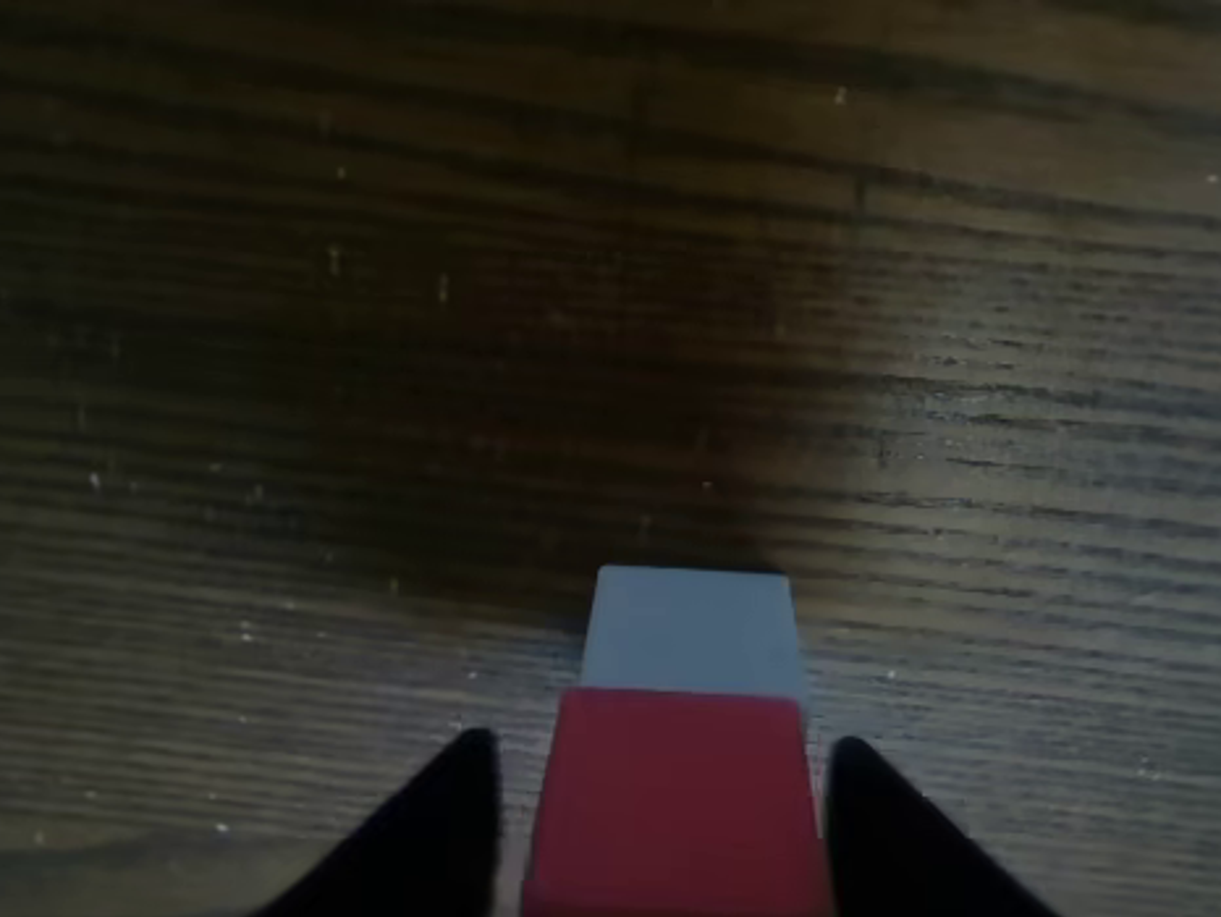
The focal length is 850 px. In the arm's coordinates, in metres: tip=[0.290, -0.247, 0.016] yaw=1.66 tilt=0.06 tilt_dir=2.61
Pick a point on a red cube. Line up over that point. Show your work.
Red cube: pixel (679, 860)
Going straight down, the gripper lands at: (659, 644)
Error right in the image: about 0.003 m
Error up in the image: about 0.013 m, after correcting for the viewing angle (in raw pixels, the point is below the landing spot)
Image right, in the arm's axes = (cos(yaw), sin(yaw)) = (cos(1.66), sin(1.66)) = (-0.089, 0.996)
Image up, in the arm's axes = (-sin(yaw), cos(yaw)) = (-0.996, -0.089)
Move = error right * image right + error up * image up = 0.003 * (-0.089, 0.996) + 0.013 * (-0.996, -0.089) = (-0.013, 0.002) m
Target = tip + move = (0.290, -0.247) + (-0.013, 0.002) = (0.277, -0.245) m
Distance to move = sqrt((-0.013)^2 + 0.002^2) = 0.013 m
Lined up already (within 0.02 m)? 0.013 < 0.02, so yes
